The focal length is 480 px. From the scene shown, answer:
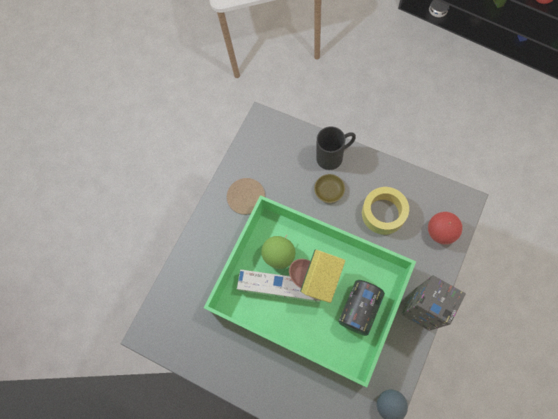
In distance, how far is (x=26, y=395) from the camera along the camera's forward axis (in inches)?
30.56

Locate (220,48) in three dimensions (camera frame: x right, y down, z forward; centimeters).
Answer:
(-27.9, -76.2, 225.6)

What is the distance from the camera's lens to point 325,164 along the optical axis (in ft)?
4.03

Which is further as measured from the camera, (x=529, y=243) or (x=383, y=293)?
(x=529, y=243)

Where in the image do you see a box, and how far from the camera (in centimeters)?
(433, 304), 95.5 centimeters

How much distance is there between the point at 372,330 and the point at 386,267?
15.7cm

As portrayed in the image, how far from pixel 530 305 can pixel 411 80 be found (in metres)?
1.06

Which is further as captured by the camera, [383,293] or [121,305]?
[121,305]

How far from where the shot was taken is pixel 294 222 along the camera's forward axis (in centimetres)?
121.8

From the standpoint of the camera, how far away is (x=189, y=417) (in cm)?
118.0

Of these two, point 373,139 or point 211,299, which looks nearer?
point 211,299

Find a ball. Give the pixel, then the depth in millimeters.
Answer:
(392, 405), 1012 millimeters

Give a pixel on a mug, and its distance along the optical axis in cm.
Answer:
(332, 143), 125.8 cm

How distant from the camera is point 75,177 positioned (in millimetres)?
2096

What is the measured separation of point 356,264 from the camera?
1.17 metres

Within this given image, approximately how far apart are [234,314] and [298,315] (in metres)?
0.16

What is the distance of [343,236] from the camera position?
1.15 meters

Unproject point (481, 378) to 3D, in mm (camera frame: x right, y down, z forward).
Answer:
(738, 616, 1733)

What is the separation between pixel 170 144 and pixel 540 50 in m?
1.70

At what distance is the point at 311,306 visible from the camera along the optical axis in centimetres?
115.0
